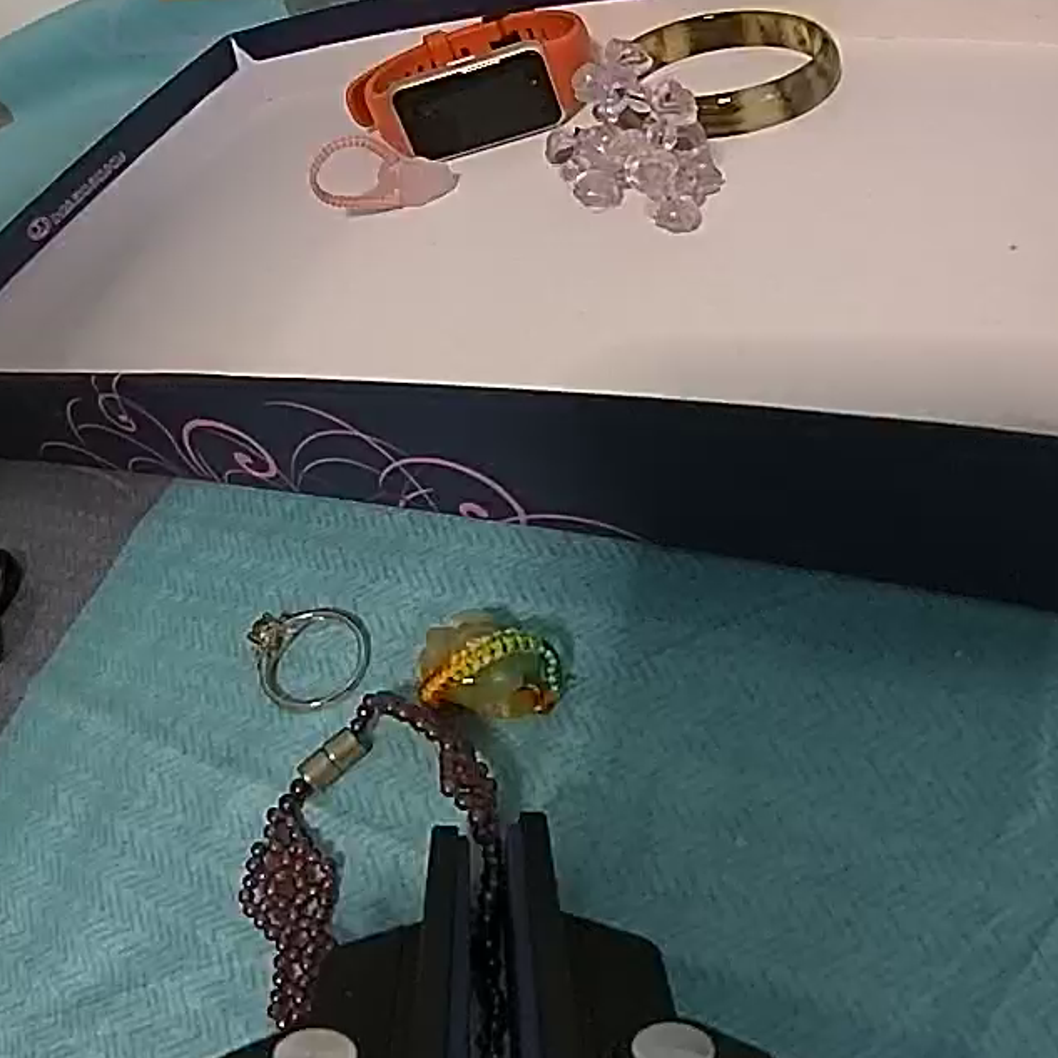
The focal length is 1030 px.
> Considering only the image's vertical axis, to reach the navy box at (635, 518), which way does the yellow-green charm need to move?
up
> Tell me whether the orange watch is left or right of the navy box at (635, 518) in the image.
left
> With respect to the orange watch, does the yellow-green charm appear down or up in the frame?
down
> Is the navy box at (635, 518) a place that the orange watch reaches by moving closer to the camera or farther from the camera?
closer
> With the camera as the reference point, is the yellow-green charm farther or closer than the orange watch?
closer
